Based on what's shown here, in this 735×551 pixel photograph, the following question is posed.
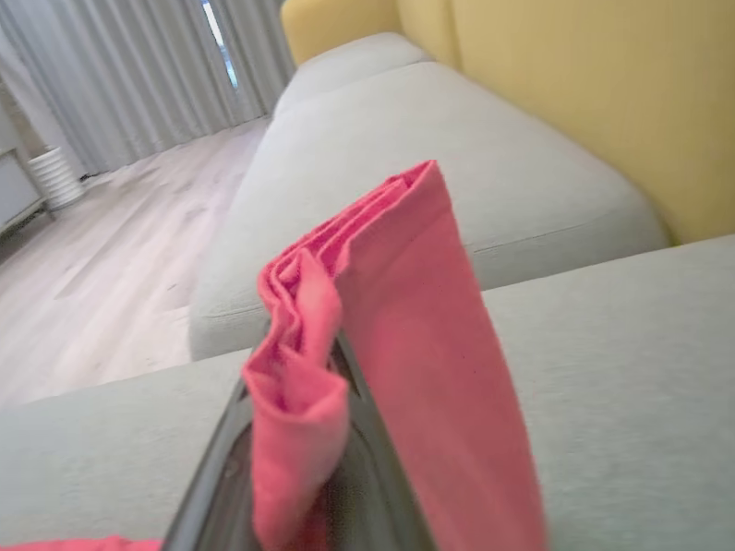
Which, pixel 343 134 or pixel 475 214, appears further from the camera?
pixel 343 134

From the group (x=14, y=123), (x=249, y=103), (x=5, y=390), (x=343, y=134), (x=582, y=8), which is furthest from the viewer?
(x=249, y=103)

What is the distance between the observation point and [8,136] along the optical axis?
2.76 m

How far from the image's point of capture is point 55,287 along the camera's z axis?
65.83 inches

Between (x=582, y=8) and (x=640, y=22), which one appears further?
(x=582, y=8)

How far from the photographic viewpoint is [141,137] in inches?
134.31

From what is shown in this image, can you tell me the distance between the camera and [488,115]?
2.559 feet

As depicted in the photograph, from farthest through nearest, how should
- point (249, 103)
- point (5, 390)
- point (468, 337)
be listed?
1. point (249, 103)
2. point (5, 390)
3. point (468, 337)

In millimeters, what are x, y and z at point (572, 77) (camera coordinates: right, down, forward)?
(283, -278, 691)

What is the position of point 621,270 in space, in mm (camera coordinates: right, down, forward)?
(188, -3, 369)

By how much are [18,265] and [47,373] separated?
130.5 centimetres

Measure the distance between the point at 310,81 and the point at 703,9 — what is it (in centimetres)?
148.3

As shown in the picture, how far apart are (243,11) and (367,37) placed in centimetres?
128.3

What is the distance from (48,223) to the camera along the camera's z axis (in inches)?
102.72

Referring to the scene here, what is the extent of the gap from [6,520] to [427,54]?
65.88 inches

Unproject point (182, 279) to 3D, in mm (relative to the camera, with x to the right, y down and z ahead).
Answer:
(-602, 11, 1415)

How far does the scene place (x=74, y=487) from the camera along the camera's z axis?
0.28 metres

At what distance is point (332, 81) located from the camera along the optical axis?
1542 mm

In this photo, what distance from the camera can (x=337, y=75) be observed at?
1.61 meters

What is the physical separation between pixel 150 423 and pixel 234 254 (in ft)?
1.02

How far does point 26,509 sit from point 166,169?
9.702ft

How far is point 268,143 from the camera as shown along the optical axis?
3.589 ft

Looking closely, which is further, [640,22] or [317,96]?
[317,96]
